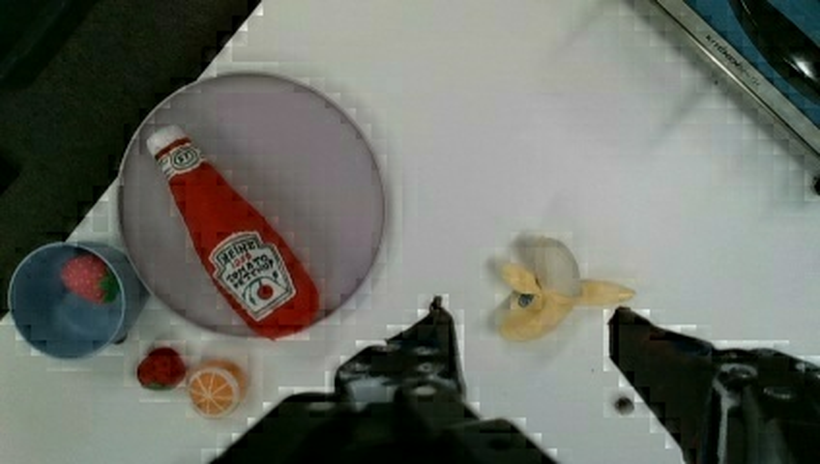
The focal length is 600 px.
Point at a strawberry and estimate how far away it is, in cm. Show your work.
Position in the image: (163, 368)
Opposite edges: (148, 352), (171, 386)
Size in the image = sqrt((171 - 148)^2 + (386 - 352)^2) = 41 px
Physical size ≈ 3.8 cm
Distance = focal length * physical size / size in the image = 600 * 3.8 / 41 = 55.6 cm
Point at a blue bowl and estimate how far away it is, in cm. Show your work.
Position in the image: (37, 319)
Opposite edges: (49, 244), (100, 348)
Size in the image = sqrt((100 - 49)^2 + (348 - 244)^2) = 116 px
Physical size ≈ 10.5 cm
Distance = focal length * physical size / size in the image = 600 * 10.5 / 116 = 54.3 cm
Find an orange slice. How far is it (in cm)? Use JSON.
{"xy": [213, 387], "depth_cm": 55.2}
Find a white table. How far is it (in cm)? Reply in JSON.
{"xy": [581, 124], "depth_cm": 57.5}
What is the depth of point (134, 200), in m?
0.564
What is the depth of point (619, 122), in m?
0.575
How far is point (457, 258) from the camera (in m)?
0.577
